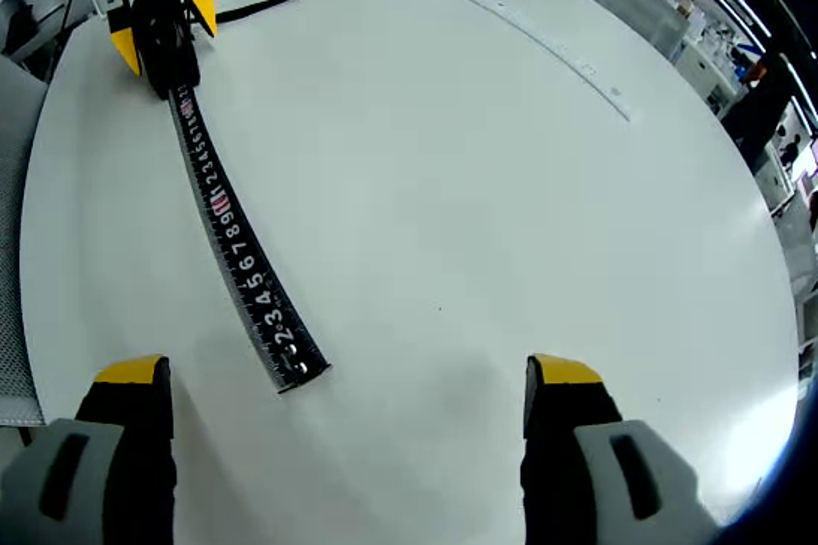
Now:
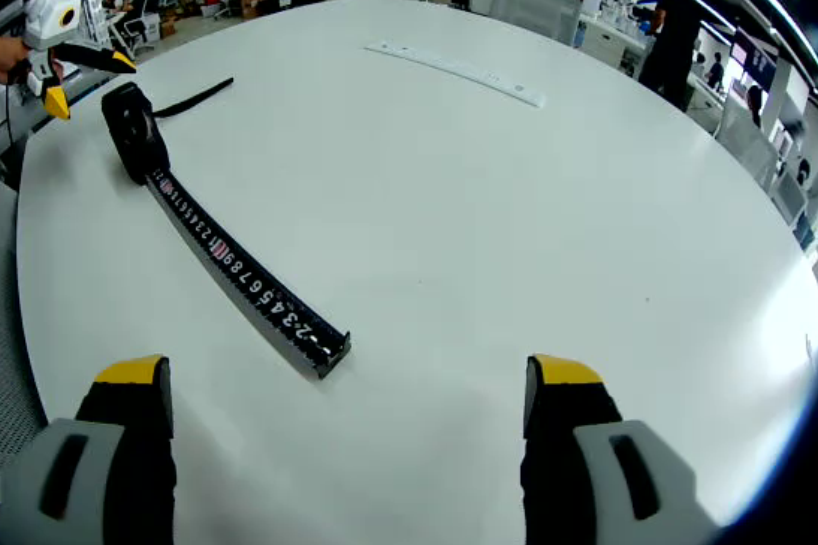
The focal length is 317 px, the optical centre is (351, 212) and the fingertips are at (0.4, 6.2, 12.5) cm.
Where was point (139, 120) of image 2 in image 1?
[167, 31]
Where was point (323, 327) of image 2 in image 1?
[306, 340]
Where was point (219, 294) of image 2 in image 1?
[209, 256]
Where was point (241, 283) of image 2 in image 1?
[232, 254]
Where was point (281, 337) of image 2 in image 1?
[258, 337]
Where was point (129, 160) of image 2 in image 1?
[152, 72]
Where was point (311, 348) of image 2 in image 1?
[286, 361]
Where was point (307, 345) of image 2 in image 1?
[283, 355]
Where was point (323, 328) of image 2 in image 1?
[306, 341]
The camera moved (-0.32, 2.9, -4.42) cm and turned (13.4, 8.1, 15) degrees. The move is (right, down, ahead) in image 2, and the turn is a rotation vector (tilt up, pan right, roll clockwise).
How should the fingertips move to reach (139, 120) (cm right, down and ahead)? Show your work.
Same point in image 1: (167, 31)
Lens distortion: too large to triangulate
Depth ≈ 22.4 cm
Right of the camera ≈ -18.5 cm
Down from the camera ≈ -8.1 cm
From the fingertips = (right, down, depth) - fingertips = (-18.5, -8.1, 22.4) - (0.4, 6.2, 12.5) = (-18.9, -14.3, 9.9) cm
Would the fingertips close on that exact spot? no
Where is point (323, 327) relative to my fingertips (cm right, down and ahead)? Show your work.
Same point in image 1: (306, 340)
Lens distortion: small
Without the rotation = (306, 340) rotated by (-13.4, -8.1, -15) degrees = (301, 457)
Shift in y = 457 - 327 = 130 px
Pixels from centre = 457 - 212 = 245 px
Depth = (focal length · move down - pixels from centre · move ahead) / shift = (317 · 2.9 - 245 · (-4.42)) / 130 = (919.3 - (-1082.9)) / 130 = 2002.2 / 130 = 15.4 cm
Right of the camera ≈ -1.4 cm
Down from the camera ≈ 5.8 cm
From the fingertips = (right, down, depth) - fingertips = (-1.4, 5.8, 15.4) - (0.4, 6.2, 12.5) = (-1.8, -0.4, 2.9) cm
Would the fingertips close on that exact spot? no
